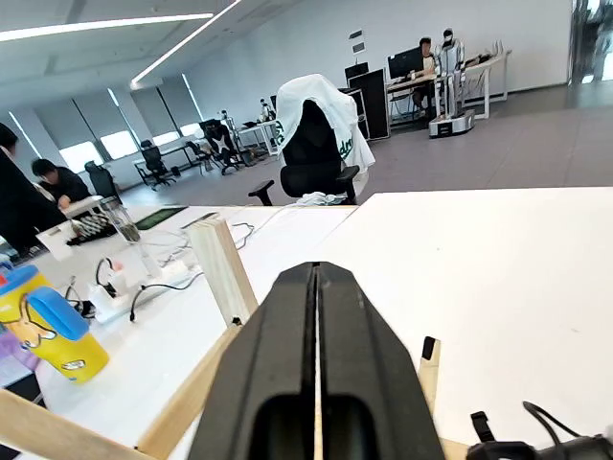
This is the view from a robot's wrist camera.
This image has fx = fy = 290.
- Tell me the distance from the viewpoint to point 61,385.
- 411 mm
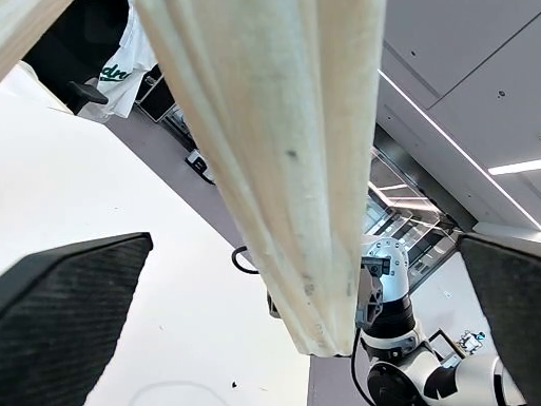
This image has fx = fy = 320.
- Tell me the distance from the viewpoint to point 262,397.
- 407 mm
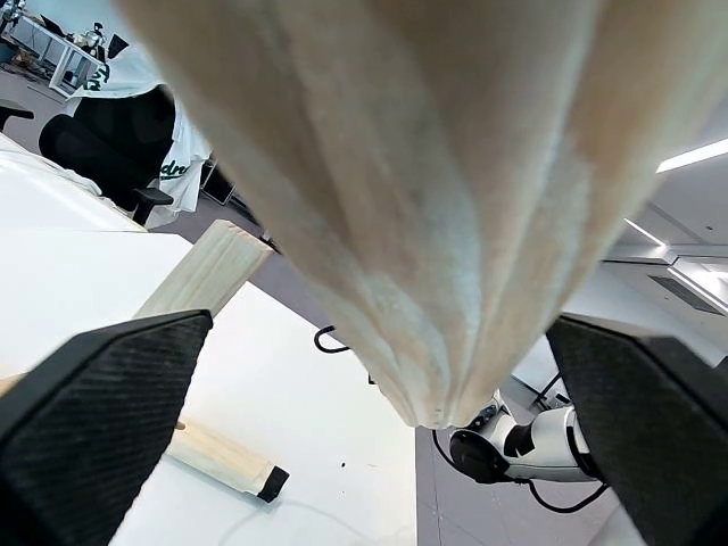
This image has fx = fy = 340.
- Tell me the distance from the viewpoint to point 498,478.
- 372 mm
